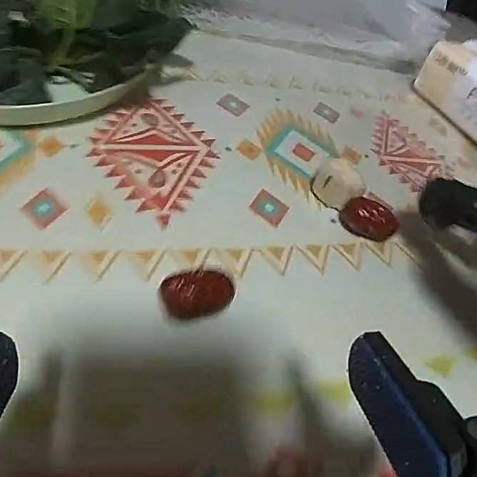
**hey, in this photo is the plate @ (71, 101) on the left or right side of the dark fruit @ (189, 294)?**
left

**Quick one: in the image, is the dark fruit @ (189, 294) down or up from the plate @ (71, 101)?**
down

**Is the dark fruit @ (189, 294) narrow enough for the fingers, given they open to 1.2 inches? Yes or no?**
yes

